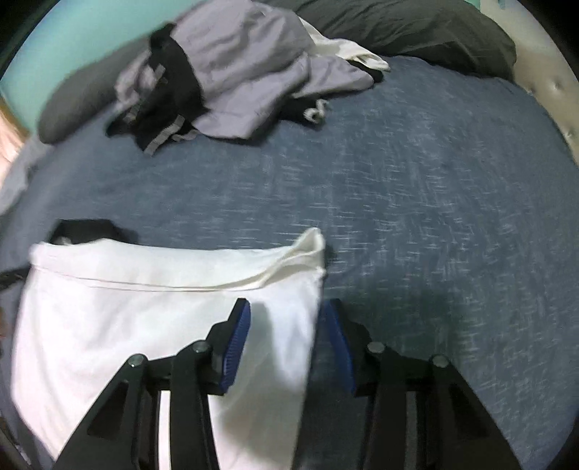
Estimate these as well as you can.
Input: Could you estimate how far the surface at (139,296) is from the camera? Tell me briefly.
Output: The z-distance from the camera to the surface at (139,296) is 13.4 cm.
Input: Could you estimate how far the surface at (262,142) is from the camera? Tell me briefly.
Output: The z-distance from the camera to the surface at (262,142) is 21.0 cm.
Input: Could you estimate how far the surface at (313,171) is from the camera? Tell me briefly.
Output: The z-distance from the camera to the surface at (313,171) is 18.5 cm.
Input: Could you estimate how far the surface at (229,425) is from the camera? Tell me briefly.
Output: The z-distance from the camera to the surface at (229,425) is 9.2 cm.
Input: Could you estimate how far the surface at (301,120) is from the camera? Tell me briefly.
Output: The z-distance from the camera to the surface at (301,120) is 21.4 cm.
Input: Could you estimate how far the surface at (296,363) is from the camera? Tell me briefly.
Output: The z-distance from the camera to the surface at (296,363) is 11.2 cm.
